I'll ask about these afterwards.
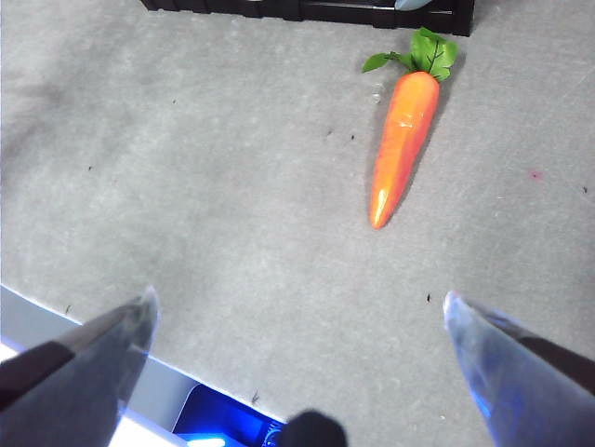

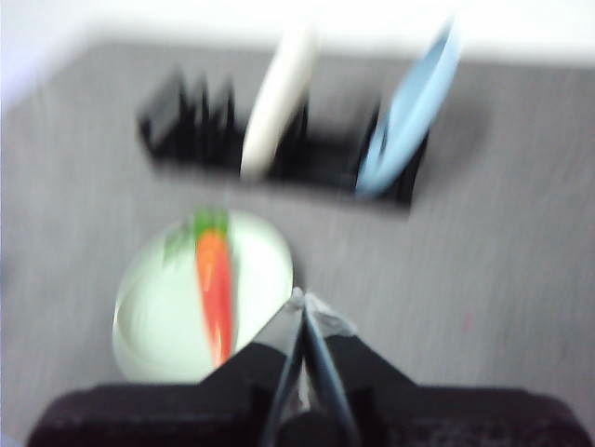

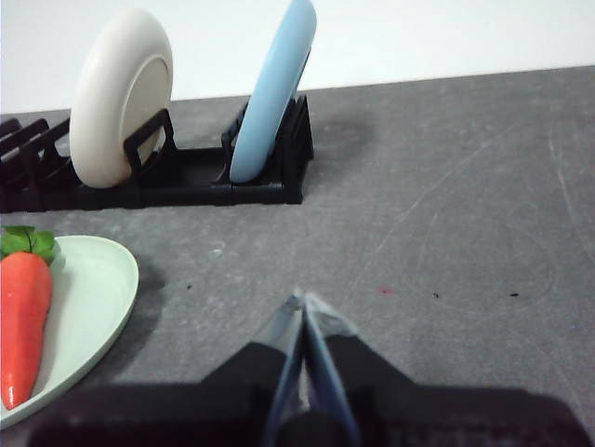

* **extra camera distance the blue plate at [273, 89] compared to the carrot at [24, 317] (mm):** 57
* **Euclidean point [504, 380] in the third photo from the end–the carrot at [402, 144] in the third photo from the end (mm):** 268
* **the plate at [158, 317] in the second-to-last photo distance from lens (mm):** 468
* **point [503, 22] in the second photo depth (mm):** 699
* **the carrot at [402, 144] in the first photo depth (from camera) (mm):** 348
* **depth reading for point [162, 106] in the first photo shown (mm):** 468
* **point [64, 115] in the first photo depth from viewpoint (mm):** 504
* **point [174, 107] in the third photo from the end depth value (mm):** 463
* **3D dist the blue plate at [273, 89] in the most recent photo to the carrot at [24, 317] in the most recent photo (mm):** 251
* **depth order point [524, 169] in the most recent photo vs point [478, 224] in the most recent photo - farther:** point [524, 169] in the most recent photo
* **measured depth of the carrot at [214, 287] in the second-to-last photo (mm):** 449
